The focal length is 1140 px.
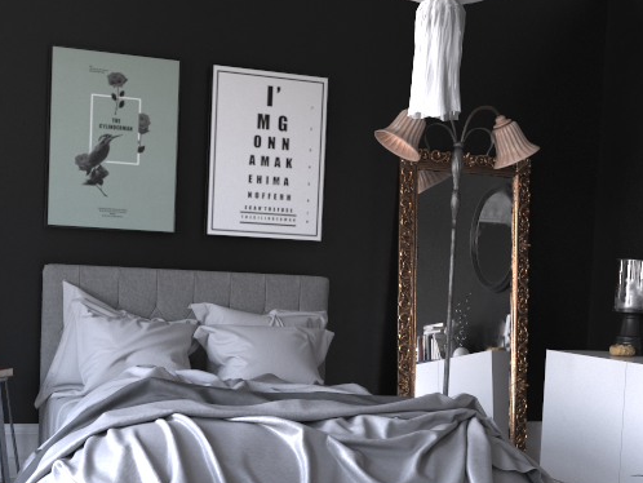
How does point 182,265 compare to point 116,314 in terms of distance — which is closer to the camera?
point 116,314

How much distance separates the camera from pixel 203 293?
7150 millimetres

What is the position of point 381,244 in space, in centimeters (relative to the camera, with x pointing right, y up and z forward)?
(41, -2, 773)

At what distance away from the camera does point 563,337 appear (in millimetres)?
8200

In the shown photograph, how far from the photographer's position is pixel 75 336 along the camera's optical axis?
22.0 ft

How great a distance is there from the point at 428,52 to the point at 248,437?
1822 mm

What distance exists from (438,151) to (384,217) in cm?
59

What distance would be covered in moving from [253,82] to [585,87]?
2.48 metres

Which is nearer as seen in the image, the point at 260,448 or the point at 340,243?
the point at 260,448

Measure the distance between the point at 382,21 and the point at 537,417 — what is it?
297 centimetres

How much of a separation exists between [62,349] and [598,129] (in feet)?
13.5

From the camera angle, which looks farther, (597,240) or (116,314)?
(597,240)

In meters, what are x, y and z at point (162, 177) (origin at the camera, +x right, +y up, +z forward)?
(-0.98, 0.39, 7.20)

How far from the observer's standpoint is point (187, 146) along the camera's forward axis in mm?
7304

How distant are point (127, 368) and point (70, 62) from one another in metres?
1.92

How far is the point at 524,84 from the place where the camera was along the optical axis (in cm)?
810

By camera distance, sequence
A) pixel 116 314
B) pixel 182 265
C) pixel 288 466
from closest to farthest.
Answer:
pixel 288 466
pixel 116 314
pixel 182 265

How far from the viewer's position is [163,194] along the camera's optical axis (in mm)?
7199

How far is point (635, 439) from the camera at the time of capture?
6525mm

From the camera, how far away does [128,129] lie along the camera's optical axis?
7.13m

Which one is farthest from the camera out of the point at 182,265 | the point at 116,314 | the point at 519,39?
the point at 519,39

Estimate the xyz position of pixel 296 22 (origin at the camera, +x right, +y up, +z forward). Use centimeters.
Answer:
(-16, 140, 755)

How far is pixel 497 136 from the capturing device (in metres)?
7.26
